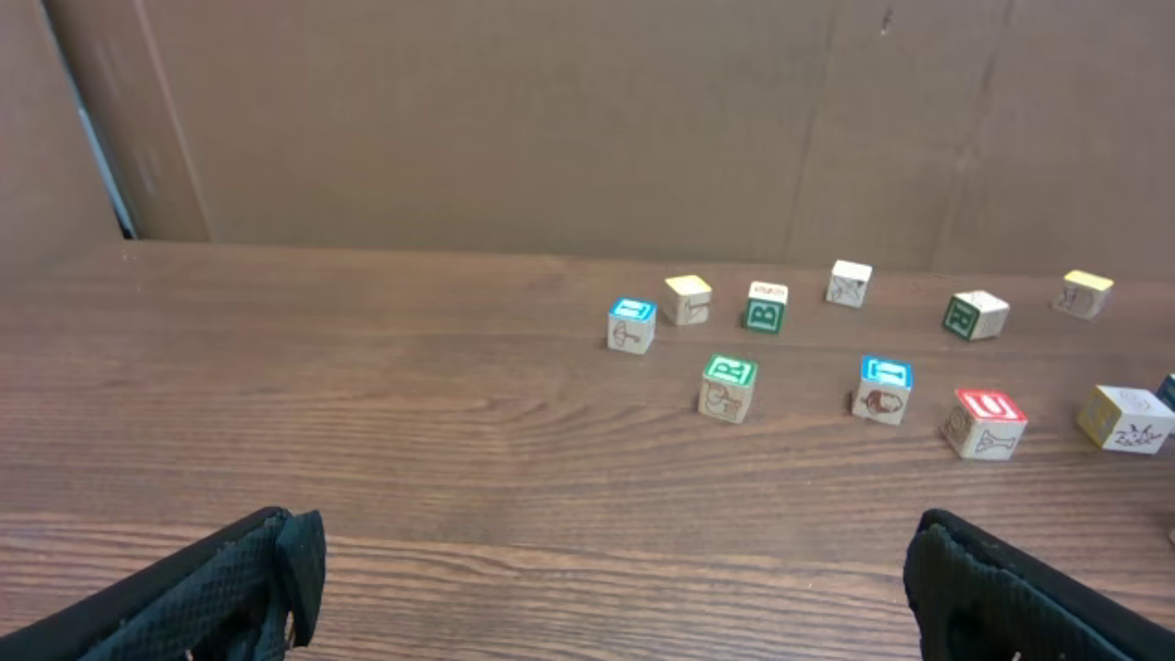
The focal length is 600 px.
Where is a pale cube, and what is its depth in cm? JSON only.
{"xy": [984, 423], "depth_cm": 34.6}
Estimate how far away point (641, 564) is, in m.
0.29
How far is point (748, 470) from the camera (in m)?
0.35
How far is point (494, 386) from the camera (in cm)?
42.0
